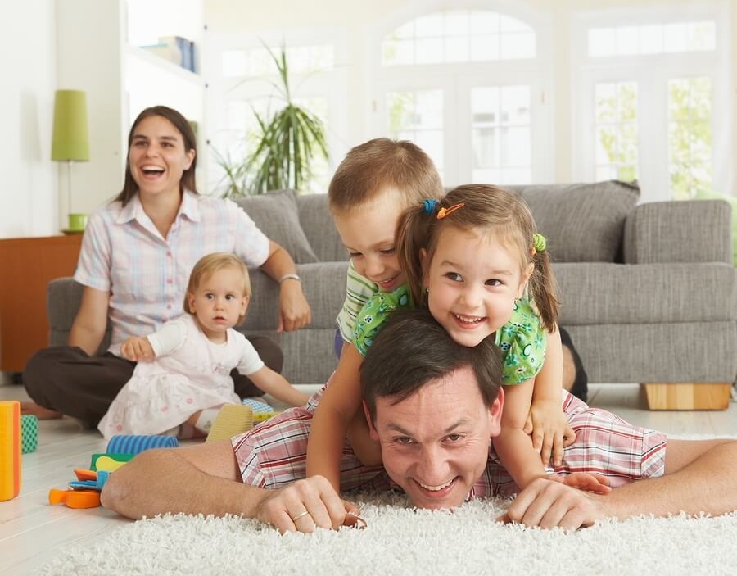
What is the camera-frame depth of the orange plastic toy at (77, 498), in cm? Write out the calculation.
Edge pixels: (47, 497), (100, 500)
True span parallel to the image plane ≈ 10.2 cm
Span in pixels = √((100 − 47)² + (500 − 497)²) = 53 px
Focal length ≈ 920 px
Distance from the camera = focal length × true span ÷ span in pixels = 920 × 10.2 ÷ 53 = 177.1 cm
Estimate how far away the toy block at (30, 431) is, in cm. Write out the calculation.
Edge pixels: (29, 414), (29, 453)
True span parallel to the image plane ≈ 10.7 cm
Span in pixels = 453 − 414 = 39 px
Distance from the camera = focal length × true span ÷ span in pixels = 920 × 10.7 ÷ 39 = 252.4 cm
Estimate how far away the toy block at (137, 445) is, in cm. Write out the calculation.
Edge pixels: (106, 445), (178, 445)
True span parallel to the image plane ≈ 18.3 cm
Span in pixels = 178 − 106 = 72 px
Distance from the camera = focal length × true span ÷ span in pixels = 920 × 18.3 ÷ 72 = 233.8 cm
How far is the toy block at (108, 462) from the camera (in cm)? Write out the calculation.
Edge pixels: (91, 457), (131, 460)
True span parallel to the image plane ≈ 9.0 cm
Span in pixels = √((131 − 91)² + (460 − 457)²) = 40 px
Distance from the camera = focal length × true span ÷ span in pixels = 920 × 9.0 ÷ 40 = 207.0 cm
